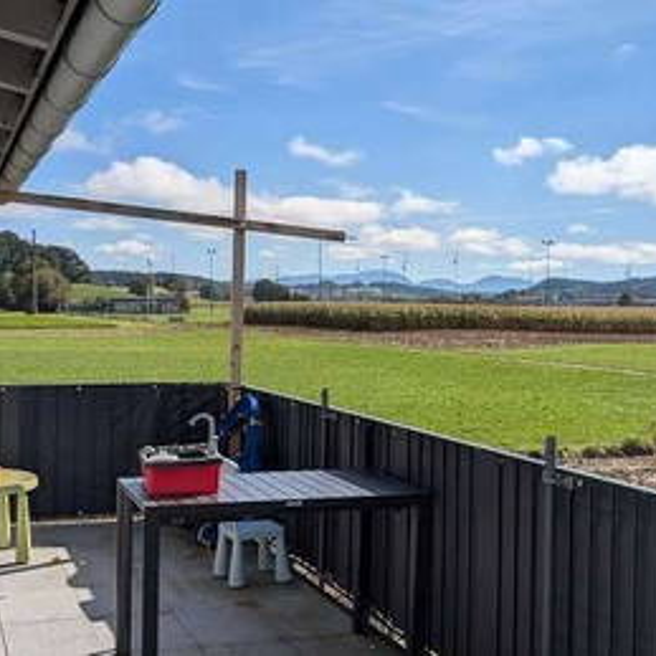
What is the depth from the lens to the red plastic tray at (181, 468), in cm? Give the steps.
Edge pixels: (140, 473), (222, 469)
Physical span across the line of sight ~ 33.4 cm
Apparent span = sqrt((222 - 140)**2 + (473 - 469)**2) = 82 px
Focal length ~ 1090 px
Distance from the camera = focal length * physical span / apparent span = 1090 * 33.4 / 82 = 444.0 cm
